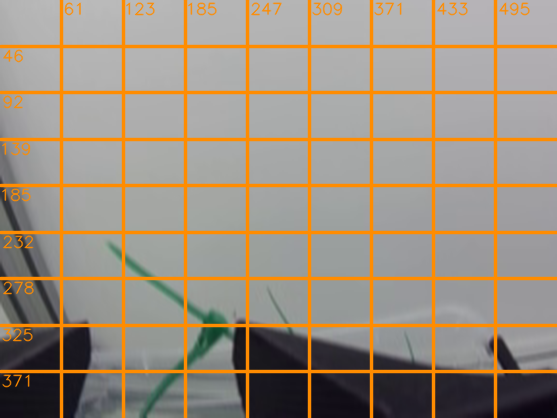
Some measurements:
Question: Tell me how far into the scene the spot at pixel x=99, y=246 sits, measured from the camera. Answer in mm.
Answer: 356

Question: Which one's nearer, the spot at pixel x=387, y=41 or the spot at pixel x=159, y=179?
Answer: spot at pixel x=387, y=41

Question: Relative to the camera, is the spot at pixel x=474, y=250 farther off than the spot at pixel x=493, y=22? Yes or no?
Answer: yes

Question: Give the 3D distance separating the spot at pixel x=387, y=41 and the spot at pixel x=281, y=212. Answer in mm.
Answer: 148

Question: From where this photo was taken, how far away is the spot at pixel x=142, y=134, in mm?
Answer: 308

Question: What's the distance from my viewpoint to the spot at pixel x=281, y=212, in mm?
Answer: 336

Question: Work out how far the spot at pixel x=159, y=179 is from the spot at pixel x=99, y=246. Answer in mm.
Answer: 90

